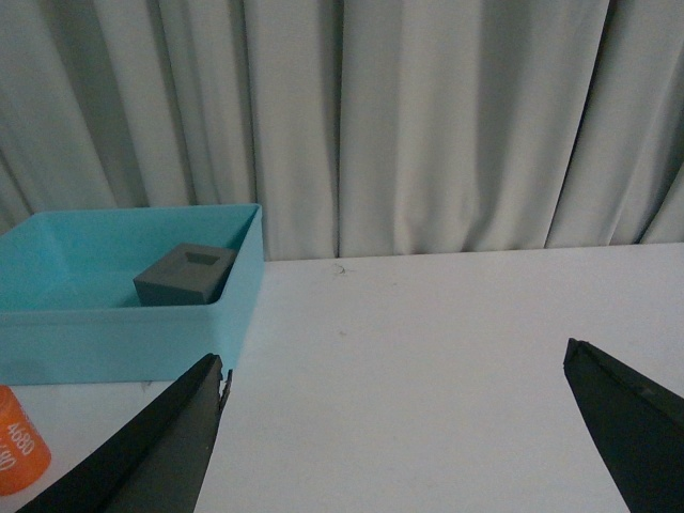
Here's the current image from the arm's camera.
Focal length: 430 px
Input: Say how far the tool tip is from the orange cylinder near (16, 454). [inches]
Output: The gap is 14.9in.
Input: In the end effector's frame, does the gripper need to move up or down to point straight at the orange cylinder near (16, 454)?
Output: You'd move down.
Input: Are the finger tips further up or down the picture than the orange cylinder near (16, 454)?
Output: In the picture, the finger tips appear further up.
